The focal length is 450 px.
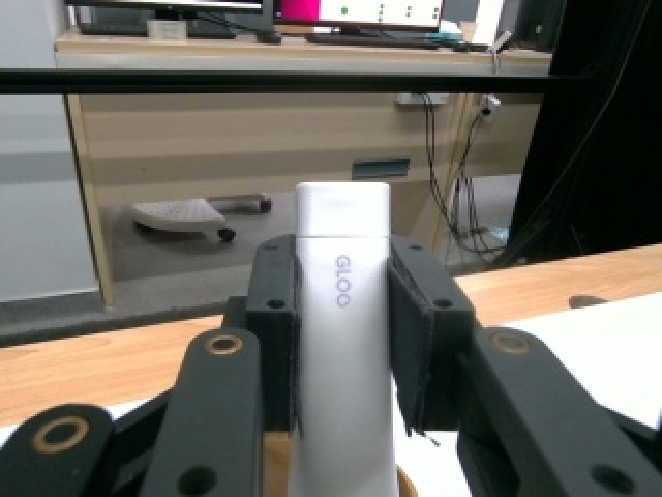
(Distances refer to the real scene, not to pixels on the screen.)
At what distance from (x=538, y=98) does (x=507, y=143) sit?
0.17 meters

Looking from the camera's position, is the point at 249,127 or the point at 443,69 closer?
the point at 249,127

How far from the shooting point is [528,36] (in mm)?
2071

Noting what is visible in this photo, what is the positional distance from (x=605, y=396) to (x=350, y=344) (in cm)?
28.3

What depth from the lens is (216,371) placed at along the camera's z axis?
0.06m

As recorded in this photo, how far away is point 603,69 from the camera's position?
4.060ft

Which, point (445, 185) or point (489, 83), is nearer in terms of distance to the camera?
point (489, 83)

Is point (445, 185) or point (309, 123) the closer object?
point (309, 123)

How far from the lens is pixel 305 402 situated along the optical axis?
0.298 feet

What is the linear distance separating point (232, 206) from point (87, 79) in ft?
4.18

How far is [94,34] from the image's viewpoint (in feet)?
3.80

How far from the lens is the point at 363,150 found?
1.42m

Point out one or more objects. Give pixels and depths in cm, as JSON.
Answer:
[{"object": "white tube", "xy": [344, 342], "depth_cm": 9.2}, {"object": "wooden desk", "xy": [267, 114], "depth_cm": 124.2}]

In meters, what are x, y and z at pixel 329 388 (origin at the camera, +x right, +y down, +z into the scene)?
(0.000, 0.028, 0.091)

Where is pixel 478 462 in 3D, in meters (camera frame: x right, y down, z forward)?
(0.023, 0.033, 0.071)

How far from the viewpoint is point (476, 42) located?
172.9 centimetres

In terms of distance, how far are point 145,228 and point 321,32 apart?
1000 mm

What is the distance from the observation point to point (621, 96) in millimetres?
1245
